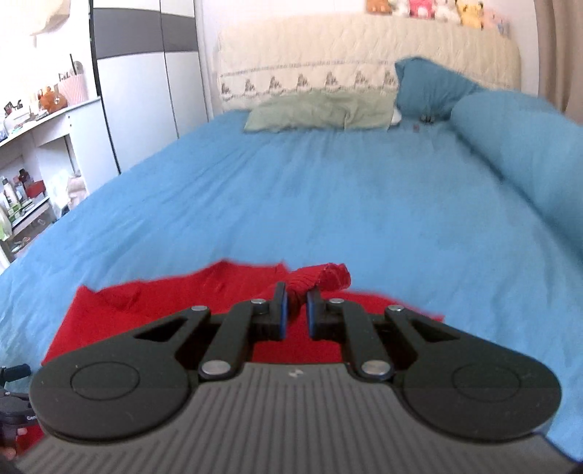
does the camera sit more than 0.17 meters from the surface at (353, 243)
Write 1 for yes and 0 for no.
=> 1
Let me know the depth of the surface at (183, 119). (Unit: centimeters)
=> 137 centimeters
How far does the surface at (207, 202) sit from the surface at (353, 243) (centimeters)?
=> 32 centimeters
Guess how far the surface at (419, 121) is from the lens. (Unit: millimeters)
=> 998 millimeters
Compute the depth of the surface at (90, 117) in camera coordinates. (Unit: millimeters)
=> 712 millimeters
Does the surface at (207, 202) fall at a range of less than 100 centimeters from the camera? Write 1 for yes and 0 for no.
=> 1
